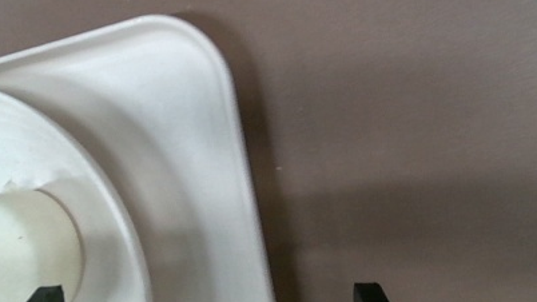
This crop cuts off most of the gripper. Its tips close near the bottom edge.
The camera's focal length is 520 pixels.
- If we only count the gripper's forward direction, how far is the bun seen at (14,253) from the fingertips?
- That'd be 2.1 inches.
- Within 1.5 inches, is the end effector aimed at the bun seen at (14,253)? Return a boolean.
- False
